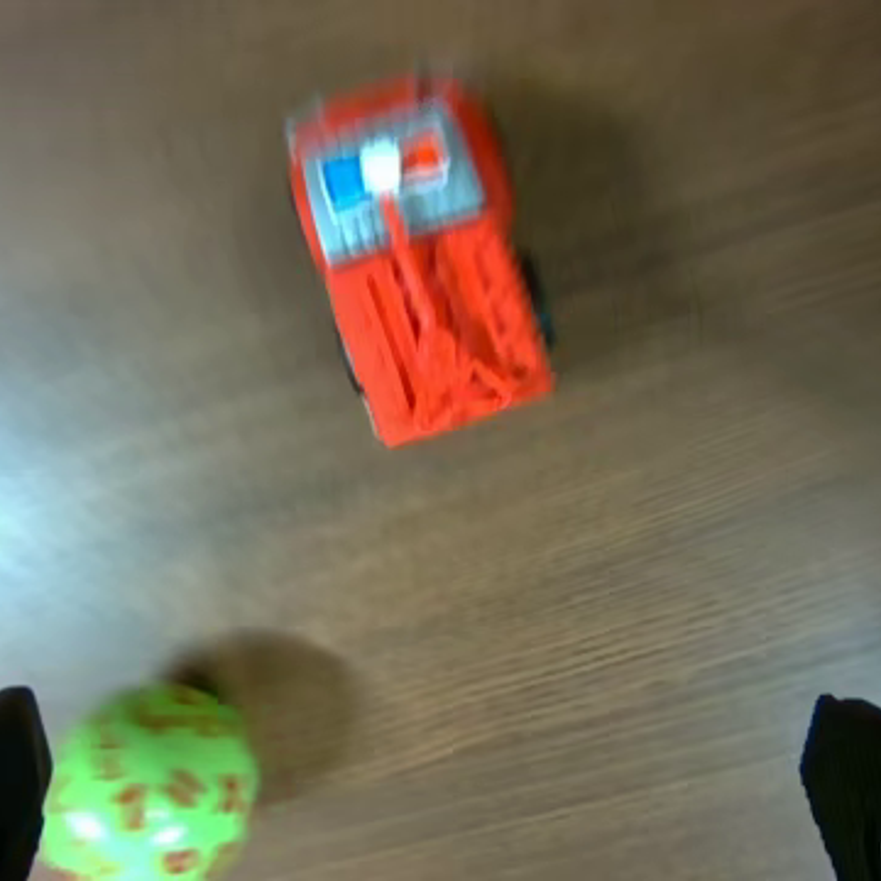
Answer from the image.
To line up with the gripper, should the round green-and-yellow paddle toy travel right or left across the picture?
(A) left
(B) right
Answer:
(B) right
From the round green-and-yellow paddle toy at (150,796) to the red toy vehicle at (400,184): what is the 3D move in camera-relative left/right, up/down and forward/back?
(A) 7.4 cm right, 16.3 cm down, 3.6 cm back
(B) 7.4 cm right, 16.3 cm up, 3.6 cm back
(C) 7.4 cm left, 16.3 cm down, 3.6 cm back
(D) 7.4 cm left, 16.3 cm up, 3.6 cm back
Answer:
(B) 7.4 cm right, 16.3 cm up, 3.6 cm back
